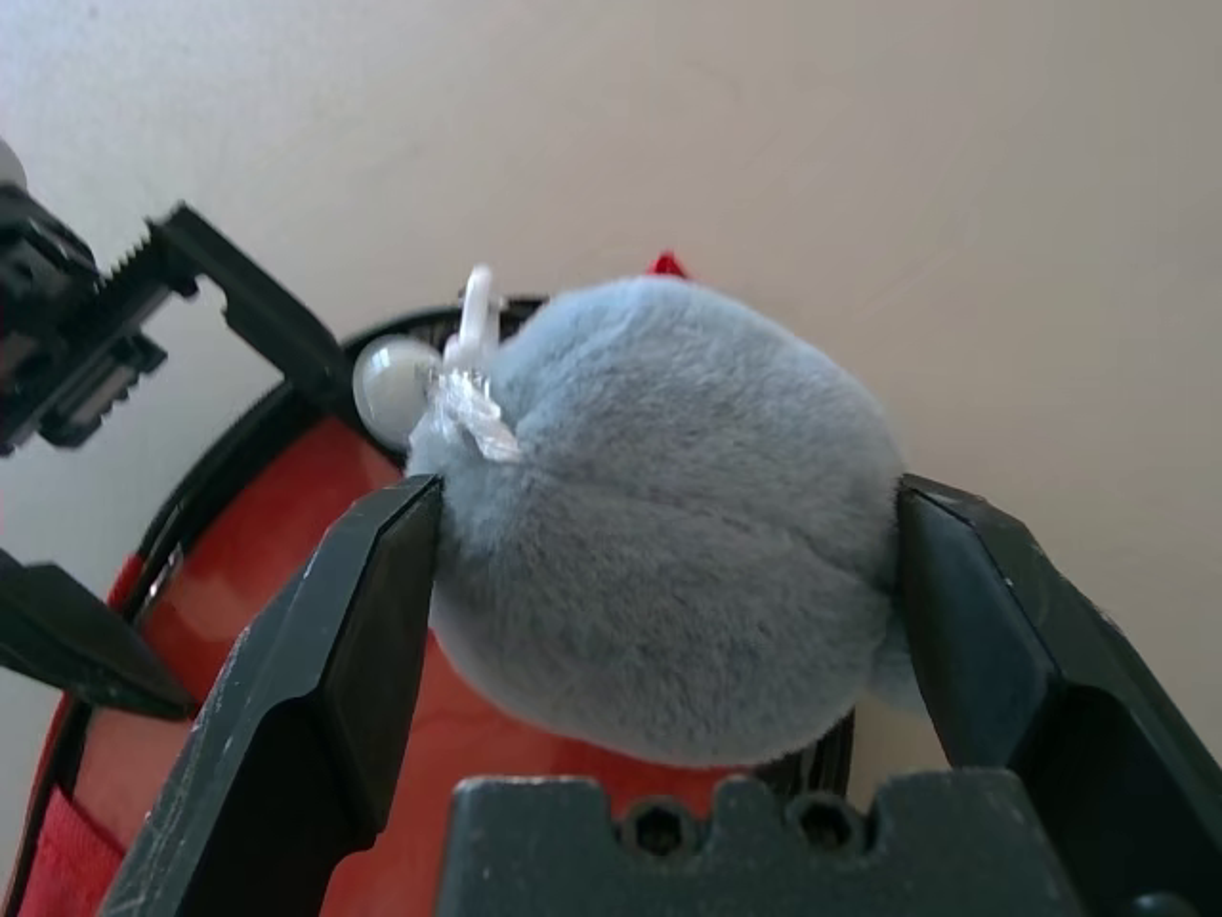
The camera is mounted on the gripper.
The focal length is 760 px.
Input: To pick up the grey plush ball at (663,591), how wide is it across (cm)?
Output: 7.0 cm
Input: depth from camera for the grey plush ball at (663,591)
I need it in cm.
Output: It's 11.1 cm away.
